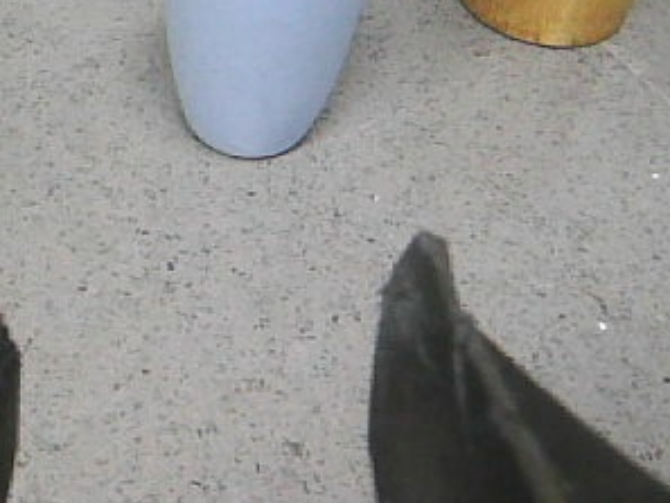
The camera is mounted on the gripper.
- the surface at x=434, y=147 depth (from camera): 459 millimeters.
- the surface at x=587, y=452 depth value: 91 millimeters.
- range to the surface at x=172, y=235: 412 millimeters.
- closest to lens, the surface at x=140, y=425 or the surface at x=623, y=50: The surface at x=140, y=425.
